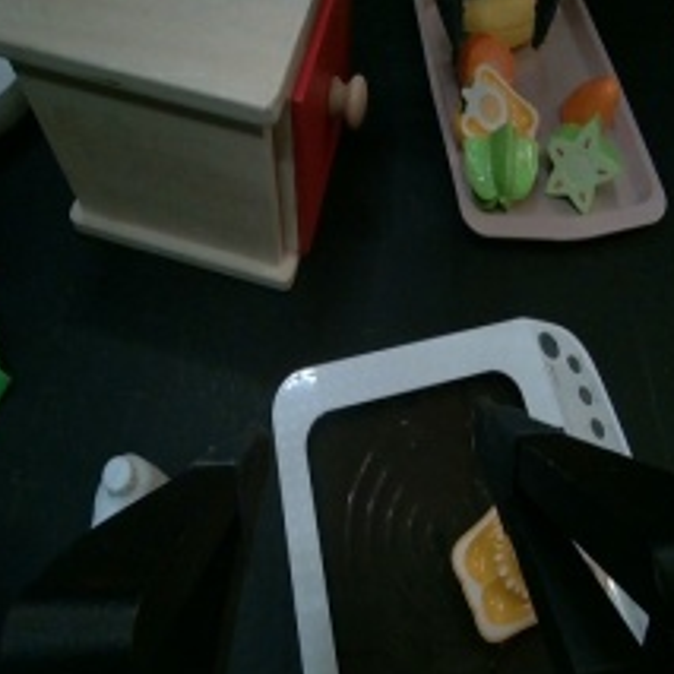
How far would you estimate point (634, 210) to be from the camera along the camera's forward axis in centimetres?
34.9

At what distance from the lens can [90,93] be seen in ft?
0.845

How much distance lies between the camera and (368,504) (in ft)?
0.896

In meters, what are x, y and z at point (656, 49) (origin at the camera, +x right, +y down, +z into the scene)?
(0.288, -0.195, 0.434)

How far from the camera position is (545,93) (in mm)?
409

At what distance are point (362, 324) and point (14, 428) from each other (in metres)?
0.211

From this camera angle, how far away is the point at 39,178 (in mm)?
366

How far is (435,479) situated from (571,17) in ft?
1.166

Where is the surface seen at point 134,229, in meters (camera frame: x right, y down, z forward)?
(-0.133, -0.053, 0.334)

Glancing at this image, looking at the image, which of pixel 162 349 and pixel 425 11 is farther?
pixel 425 11

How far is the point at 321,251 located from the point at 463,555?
177 mm

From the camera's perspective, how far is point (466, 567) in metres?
0.244

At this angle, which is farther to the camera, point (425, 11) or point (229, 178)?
point (425, 11)

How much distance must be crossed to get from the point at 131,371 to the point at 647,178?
374 millimetres

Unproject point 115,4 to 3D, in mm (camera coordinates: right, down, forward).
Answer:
(-111, -125, 255)

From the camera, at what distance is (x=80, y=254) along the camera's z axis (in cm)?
34.1

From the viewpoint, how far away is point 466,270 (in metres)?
0.339

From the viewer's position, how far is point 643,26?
44.7 cm

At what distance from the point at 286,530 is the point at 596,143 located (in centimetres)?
30.8

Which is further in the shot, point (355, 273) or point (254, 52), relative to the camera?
point (355, 273)

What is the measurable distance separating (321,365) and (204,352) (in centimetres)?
7.5
